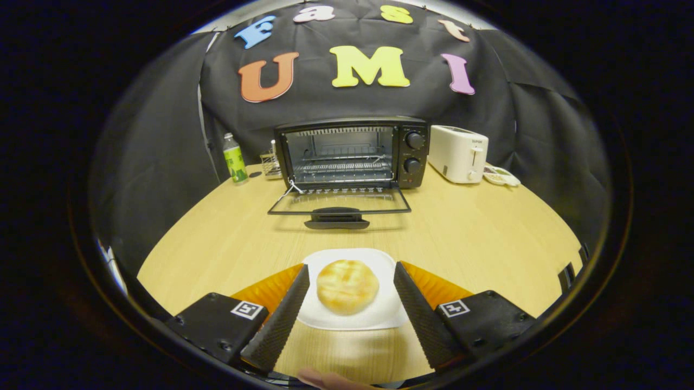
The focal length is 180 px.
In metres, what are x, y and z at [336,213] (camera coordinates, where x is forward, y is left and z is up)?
(0.290, 0.024, -0.020)

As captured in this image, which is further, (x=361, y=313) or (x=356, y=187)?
(x=356, y=187)

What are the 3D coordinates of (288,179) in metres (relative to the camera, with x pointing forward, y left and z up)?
(0.397, 0.147, 0.063)

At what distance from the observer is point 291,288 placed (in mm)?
103

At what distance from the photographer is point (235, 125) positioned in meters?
0.635

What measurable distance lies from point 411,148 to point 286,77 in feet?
2.265

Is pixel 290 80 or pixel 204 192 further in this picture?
pixel 204 192

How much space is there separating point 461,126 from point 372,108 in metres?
0.463

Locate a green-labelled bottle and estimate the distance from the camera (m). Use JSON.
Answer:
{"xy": [234, 158], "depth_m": 0.470}

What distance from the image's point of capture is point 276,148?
35.6cm

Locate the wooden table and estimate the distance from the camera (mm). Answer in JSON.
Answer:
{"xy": [477, 238], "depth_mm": 257}

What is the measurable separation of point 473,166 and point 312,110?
25.43 inches

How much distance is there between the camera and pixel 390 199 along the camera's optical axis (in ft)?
1.303

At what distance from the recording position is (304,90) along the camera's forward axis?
59.8 centimetres

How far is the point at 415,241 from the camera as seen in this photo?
0.891ft

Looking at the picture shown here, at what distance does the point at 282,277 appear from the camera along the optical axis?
0.116m

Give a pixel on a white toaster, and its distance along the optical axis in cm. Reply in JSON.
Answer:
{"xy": [458, 153], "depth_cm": 39.1}

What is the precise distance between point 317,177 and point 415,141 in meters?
0.250

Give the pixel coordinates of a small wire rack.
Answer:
[270, 164]

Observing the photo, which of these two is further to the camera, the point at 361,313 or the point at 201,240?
the point at 201,240

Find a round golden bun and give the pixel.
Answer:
(347, 286)

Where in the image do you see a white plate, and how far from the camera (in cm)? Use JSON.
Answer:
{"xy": [380, 320], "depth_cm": 15.1}

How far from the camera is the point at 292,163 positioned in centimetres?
39.4
